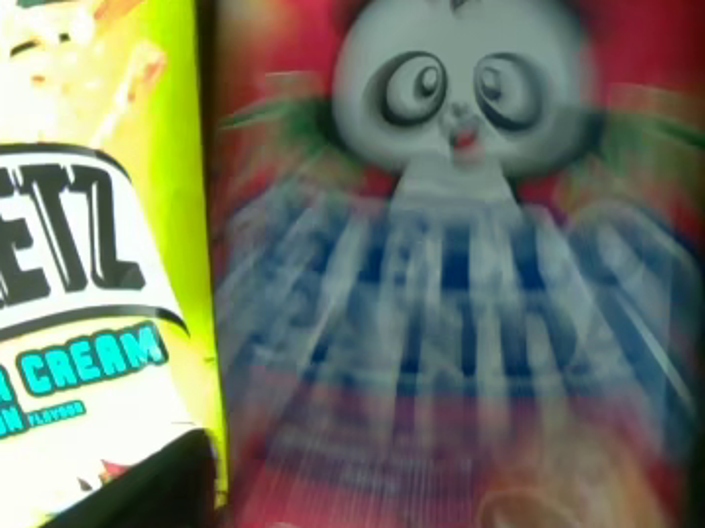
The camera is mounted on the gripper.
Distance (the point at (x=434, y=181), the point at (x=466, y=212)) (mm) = 6
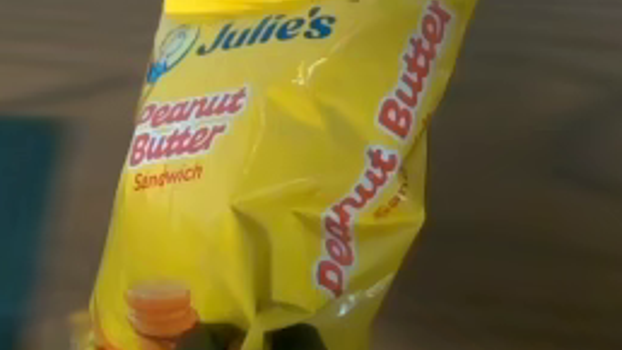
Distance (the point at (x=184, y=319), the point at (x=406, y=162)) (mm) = 32
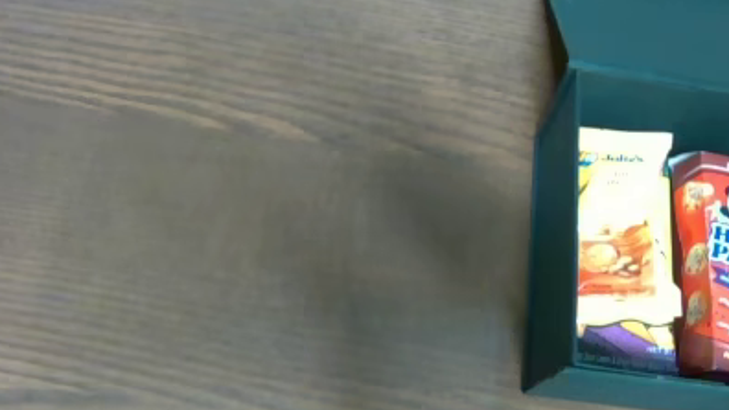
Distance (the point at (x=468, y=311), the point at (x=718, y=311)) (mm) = 142
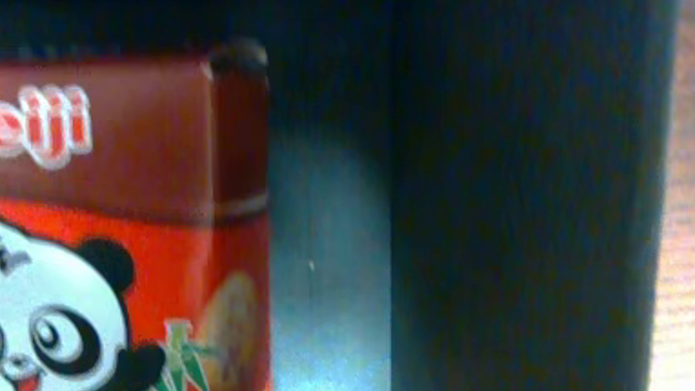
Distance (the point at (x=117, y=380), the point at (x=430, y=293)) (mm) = 65
